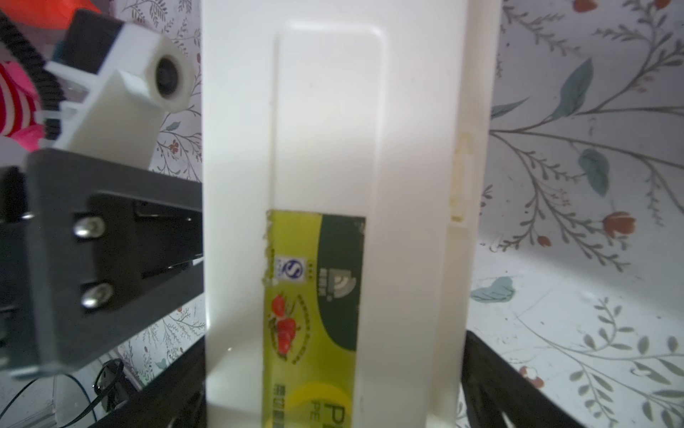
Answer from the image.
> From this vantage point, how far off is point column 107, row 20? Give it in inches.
around 4.4in
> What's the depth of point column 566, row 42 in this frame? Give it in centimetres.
around 12.4cm
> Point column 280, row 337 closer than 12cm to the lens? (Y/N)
Y
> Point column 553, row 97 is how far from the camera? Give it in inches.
around 5.0in
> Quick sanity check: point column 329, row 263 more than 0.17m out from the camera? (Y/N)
N
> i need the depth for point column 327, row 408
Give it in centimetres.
around 7.9cm
